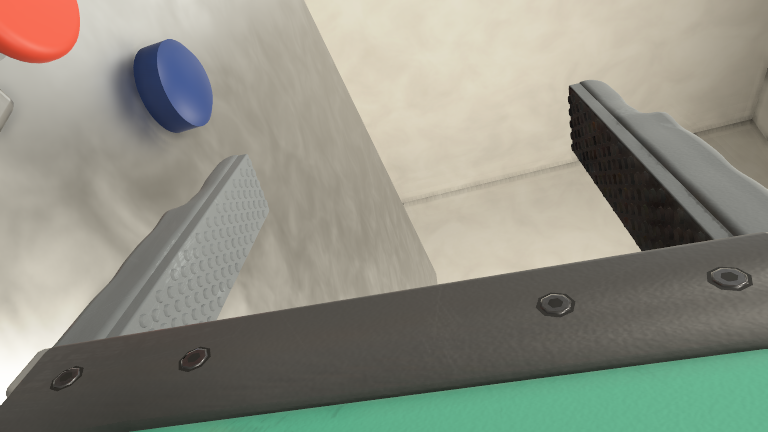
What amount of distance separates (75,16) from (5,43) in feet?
0.097

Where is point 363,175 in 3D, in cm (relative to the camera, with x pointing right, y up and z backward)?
(-3.8, 7.4, -96.5)

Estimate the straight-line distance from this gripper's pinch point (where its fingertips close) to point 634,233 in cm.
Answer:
8.1

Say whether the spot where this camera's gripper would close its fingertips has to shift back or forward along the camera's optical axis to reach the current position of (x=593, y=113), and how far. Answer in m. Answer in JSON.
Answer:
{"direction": "back", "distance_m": 0.038}

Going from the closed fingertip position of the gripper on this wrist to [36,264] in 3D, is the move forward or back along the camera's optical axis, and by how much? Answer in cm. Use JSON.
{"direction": "forward", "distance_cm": 8.3}

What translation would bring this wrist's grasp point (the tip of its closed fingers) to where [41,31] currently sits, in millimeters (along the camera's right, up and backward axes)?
(-106, 30, 34)

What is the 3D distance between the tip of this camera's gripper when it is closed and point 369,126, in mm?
4147

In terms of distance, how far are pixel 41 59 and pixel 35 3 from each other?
0.016m

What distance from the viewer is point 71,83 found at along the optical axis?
31.9cm

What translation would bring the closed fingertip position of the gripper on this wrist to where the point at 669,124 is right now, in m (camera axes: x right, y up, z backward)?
(0.061, 0.000, 0.056)

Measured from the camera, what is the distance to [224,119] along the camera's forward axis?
0.496 m

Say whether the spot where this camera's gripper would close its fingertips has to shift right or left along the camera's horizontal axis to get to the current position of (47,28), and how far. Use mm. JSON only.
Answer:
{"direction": "left", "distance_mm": 106}

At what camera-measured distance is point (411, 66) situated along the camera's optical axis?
3828mm

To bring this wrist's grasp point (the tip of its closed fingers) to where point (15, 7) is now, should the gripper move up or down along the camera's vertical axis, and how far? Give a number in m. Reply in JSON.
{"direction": "up", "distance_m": 0.034}

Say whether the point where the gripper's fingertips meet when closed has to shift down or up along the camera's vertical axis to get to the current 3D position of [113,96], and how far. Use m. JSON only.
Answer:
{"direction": "up", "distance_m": 0.058}

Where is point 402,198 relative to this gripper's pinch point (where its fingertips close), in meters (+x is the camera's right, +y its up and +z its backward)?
(0.168, 0.144, -4.825)

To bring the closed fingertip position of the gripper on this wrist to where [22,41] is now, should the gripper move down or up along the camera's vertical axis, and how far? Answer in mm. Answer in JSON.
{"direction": "up", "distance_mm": 25}

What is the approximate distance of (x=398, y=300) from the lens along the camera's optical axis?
0.076 metres

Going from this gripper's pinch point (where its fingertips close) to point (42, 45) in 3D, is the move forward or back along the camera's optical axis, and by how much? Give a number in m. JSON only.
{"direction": "back", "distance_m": 0.035}

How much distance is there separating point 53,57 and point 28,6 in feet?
0.047
